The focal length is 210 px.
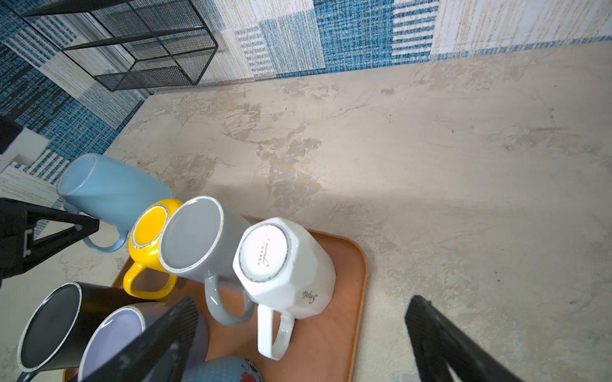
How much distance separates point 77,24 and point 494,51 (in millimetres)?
976

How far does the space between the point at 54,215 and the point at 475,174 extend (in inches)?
19.92

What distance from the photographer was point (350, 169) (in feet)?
1.087

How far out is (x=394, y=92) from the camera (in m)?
0.382

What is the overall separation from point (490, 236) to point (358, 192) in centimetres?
15.3

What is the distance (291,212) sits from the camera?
32.6 centimetres

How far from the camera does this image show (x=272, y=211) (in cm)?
33.8

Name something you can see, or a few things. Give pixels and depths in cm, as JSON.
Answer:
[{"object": "yellow mug", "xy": [150, 231], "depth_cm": 25.0}]

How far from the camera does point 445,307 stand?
0.715 feet

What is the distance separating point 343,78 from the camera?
44.2 centimetres

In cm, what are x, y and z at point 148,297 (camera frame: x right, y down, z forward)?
(-19.8, 13.1, 27.6)

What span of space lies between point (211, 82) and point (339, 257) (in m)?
0.592

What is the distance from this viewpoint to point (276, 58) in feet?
1.684

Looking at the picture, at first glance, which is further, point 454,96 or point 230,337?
point 454,96

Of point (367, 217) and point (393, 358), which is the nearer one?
point (393, 358)

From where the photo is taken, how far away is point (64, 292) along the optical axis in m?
0.249

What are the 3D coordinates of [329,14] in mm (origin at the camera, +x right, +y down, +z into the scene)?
(51, -310, 409)

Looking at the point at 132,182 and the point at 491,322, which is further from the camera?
the point at 132,182
